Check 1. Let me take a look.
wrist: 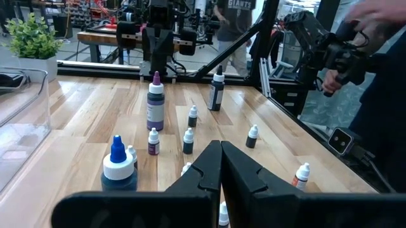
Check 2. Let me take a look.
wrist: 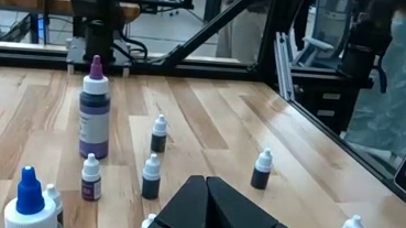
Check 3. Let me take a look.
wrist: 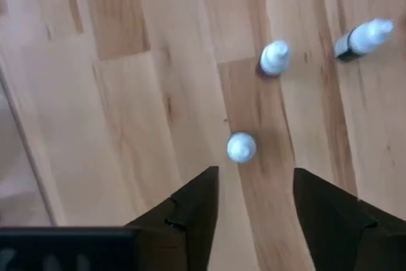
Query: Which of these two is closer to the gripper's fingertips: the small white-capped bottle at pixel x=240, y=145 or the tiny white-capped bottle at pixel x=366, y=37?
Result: the small white-capped bottle
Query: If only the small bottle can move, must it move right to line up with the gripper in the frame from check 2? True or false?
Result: true
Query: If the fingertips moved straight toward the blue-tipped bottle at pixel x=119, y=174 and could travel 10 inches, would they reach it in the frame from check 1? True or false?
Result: true
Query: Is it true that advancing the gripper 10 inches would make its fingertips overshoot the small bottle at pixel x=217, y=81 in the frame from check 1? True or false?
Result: false
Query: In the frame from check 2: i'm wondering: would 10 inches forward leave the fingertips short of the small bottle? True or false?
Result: false
